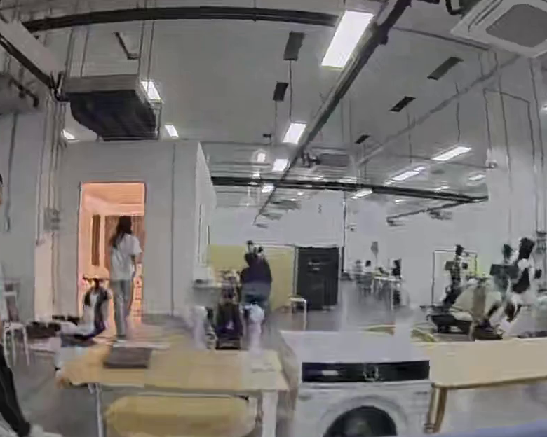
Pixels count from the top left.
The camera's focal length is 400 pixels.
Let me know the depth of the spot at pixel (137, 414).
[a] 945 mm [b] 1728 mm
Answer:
[b] 1728 mm
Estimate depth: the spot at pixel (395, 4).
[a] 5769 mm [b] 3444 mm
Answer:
[b] 3444 mm
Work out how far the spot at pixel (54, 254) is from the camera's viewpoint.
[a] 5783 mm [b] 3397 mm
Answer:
[a] 5783 mm
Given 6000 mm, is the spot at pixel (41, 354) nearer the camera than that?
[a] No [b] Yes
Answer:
[b] Yes
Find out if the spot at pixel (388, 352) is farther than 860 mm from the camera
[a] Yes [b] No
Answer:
[a] Yes
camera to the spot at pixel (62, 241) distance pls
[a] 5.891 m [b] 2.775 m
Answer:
[a] 5.891 m
